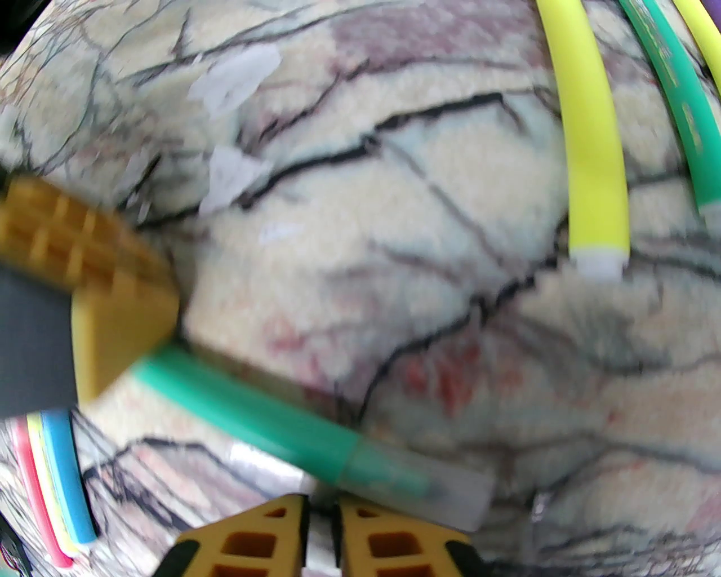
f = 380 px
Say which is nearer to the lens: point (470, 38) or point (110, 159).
point (470, 38)
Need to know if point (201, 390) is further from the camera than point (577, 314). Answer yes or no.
Yes.
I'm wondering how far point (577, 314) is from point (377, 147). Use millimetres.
Somewhere around 65 millimetres.
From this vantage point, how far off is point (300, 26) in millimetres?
Roughly 101 millimetres from the viewpoint.
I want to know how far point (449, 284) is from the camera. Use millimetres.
Maybe 85 millimetres.
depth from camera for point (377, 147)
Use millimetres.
Somewhere near 91 millimetres.
